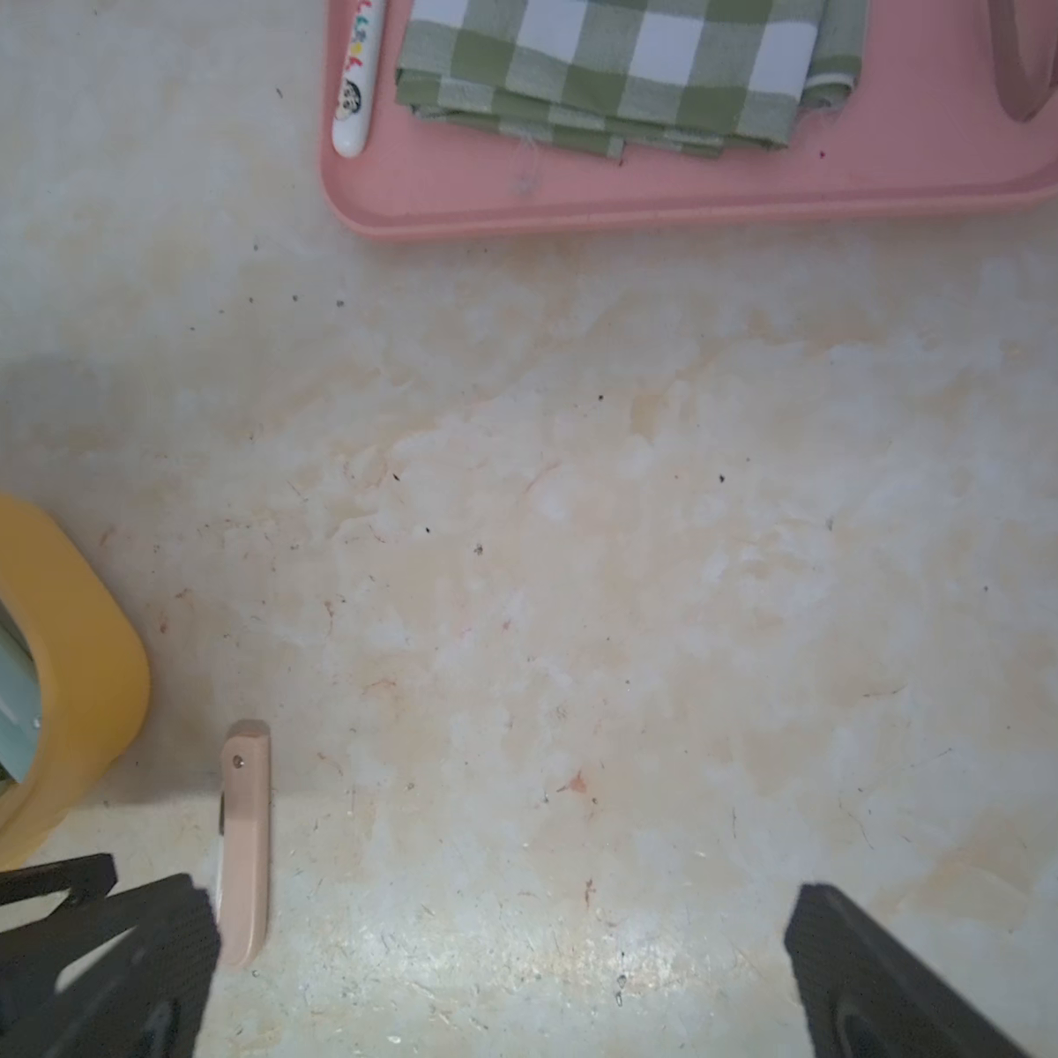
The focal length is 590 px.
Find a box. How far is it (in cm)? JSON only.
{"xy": [75, 586], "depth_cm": 26.8}
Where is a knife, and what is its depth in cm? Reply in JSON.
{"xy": [246, 842], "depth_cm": 27.0}
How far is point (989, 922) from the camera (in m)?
0.22
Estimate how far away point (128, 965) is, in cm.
7.4
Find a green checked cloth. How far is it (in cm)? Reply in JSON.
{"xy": [608, 63], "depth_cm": 24.1}
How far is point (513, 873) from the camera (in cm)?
25.5
